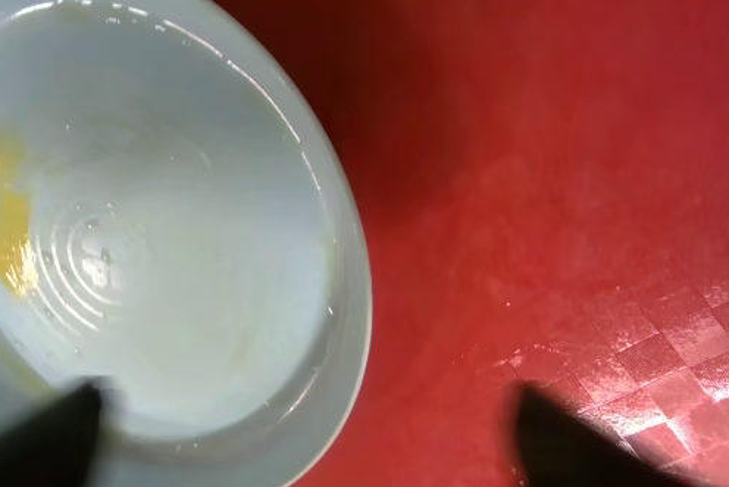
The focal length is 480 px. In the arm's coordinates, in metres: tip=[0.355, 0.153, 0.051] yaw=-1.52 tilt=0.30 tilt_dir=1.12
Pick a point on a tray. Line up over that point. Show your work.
Tray: at (546, 186)
Going straight down, the gripper lands at: (352, 296)
Error right in the image ~ 0.049 m
Error up in the image ~ 0.037 m
Image right, in the arm's axes = (cos(yaw), sin(yaw)) = (cos(-1.52), sin(-1.52)) = (0.051, -0.999)
Image up, in the arm's axes = (-sin(yaw), cos(yaw)) = (0.999, 0.051)
Move = error right * image right + error up * image up = 0.049 * (0.051, -0.999) + 0.037 * (0.999, 0.051) = (0.039, -0.047) m
Goal = tip + move = (0.355, 0.153) + (0.039, -0.047) = (0.394, 0.106) m
Distance to move = sqrt(0.039**2 + (-0.047)**2) = 0.061 m
Already lined up (within 0.02 m)? 0.061 >= 0.02, so no
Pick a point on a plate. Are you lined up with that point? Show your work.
Plate: at (135, 215)
Going straight down, the gripper lands at: (352, 296)
Error right in the image ~ -0.071 m
Error up in the image ~ 0.020 m
Image right, in the arm's axes = (cos(yaw), sin(yaw)) = (cos(-1.52), sin(-1.52)) = (0.051, -0.999)
Image up, in the arm's axes = (-sin(yaw), cos(yaw)) = (0.999, 0.051)
Move = error right * image right + error up * image up = -0.071 * (0.051, -0.999) + 0.020 * (0.999, 0.051) = (0.016, 0.072) m
Goal = tip + move = (0.355, 0.153) + (0.016, 0.072) = (0.371, 0.225) m
Distance to move = sqrt(0.016**2 + 0.072**2) = 0.074 m
Lined up (within 0.02 m)? 0.074 >= 0.02, so no
